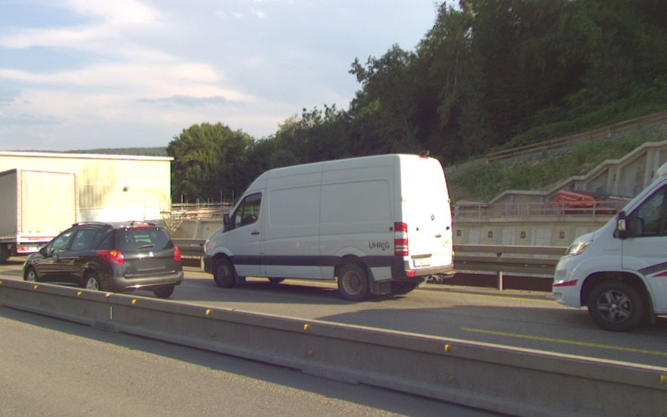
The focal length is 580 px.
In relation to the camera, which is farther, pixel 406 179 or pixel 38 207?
pixel 38 207

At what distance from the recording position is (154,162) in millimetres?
73684

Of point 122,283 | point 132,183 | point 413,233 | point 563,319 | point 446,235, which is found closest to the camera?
point 563,319

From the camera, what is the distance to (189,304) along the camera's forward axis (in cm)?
1070

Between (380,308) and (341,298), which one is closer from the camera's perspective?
(380,308)

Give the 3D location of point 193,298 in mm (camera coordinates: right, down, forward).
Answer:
(-2793, 1758, 11381)

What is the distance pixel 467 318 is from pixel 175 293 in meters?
5.48

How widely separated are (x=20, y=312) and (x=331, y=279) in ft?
18.2

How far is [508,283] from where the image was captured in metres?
13.1

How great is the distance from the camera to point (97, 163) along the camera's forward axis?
67.8 meters

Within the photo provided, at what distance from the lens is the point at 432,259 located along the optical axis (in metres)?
10.8

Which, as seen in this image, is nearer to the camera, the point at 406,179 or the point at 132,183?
the point at 406,179

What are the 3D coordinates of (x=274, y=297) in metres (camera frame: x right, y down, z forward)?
(-1.20, 1.76, 11.66)

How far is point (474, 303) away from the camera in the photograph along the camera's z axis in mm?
10643

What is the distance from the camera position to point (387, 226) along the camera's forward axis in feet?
33.8

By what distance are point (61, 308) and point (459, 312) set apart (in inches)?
248

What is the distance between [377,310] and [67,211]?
15.6 metres

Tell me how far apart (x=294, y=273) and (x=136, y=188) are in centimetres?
6513

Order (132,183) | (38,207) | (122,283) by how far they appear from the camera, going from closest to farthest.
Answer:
(122,283) < (38,207) < (132,183)

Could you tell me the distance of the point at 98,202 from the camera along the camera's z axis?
223 feet

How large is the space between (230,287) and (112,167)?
6192 cm

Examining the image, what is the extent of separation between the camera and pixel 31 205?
792 inches

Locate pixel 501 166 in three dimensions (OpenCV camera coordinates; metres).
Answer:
(17.10, -4.12, 60.48)
